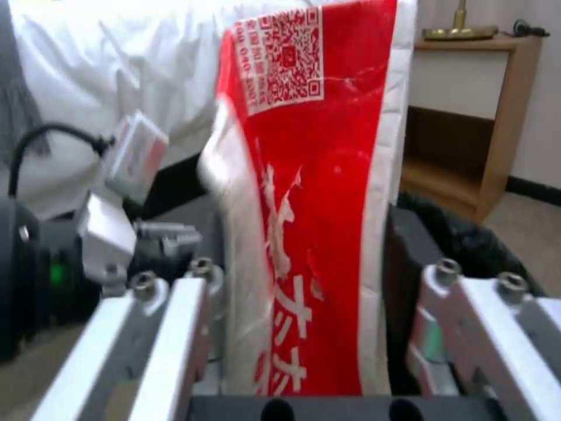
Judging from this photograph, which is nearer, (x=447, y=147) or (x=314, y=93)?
(x=314, y=93)

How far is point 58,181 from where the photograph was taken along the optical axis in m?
0.514

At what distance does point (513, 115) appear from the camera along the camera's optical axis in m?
0.961

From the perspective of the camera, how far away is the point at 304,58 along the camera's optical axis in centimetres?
11.1

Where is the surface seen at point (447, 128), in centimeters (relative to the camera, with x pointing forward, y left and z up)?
(126.3, -74.3, 27.8)

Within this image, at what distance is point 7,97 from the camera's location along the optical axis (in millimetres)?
447

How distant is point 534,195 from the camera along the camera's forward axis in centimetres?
108.5

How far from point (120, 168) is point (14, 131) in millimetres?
439

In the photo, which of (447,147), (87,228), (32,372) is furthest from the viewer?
(447,147)

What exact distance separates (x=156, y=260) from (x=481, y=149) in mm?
1373

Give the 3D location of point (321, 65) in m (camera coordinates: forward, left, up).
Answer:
(0.111, -0.016, 0.043)

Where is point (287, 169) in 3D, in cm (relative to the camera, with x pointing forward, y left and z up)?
(12.0, -0.2, 1.3)

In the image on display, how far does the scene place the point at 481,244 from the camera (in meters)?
0.195

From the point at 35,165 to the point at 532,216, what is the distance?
141.8cm

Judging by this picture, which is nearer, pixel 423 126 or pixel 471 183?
pixel 471 183

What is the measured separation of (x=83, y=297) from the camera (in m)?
0.162

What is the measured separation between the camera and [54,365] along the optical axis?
65.1cm

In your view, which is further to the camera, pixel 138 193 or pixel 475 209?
pixel 475 209

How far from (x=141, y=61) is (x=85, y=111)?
0.126 m

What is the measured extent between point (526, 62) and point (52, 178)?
1303mm

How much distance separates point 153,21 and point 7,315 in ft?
1.850

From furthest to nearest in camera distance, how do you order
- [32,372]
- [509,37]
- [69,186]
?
[509,37] → [32,372] → [69,186]

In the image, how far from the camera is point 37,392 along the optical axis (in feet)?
1.970
